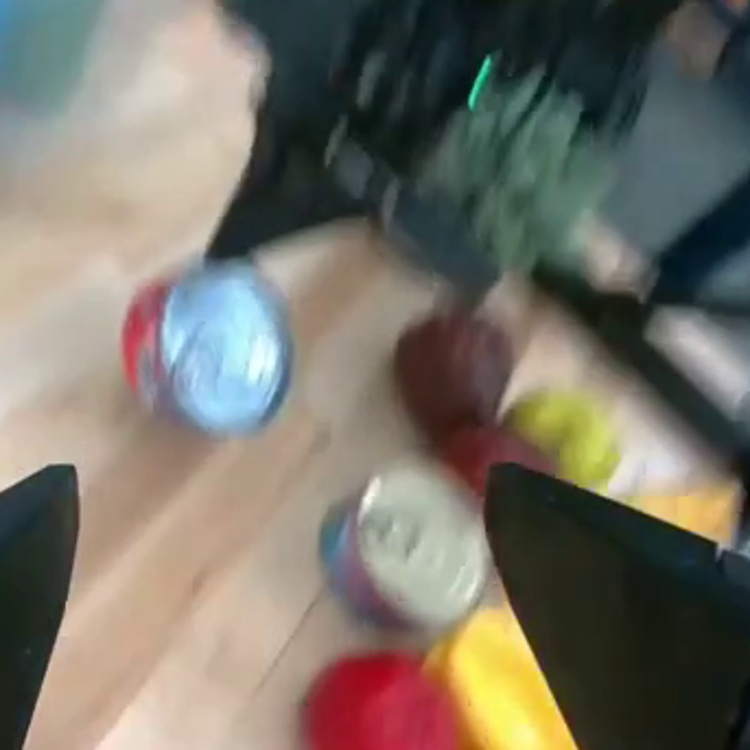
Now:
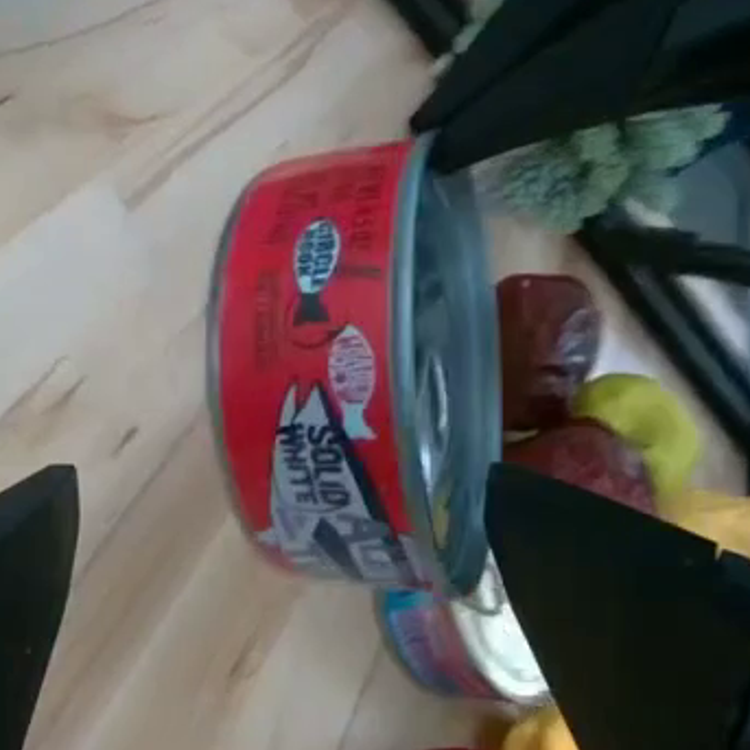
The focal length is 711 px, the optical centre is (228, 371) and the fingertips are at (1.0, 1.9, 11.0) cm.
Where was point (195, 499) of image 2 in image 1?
[168, 459]
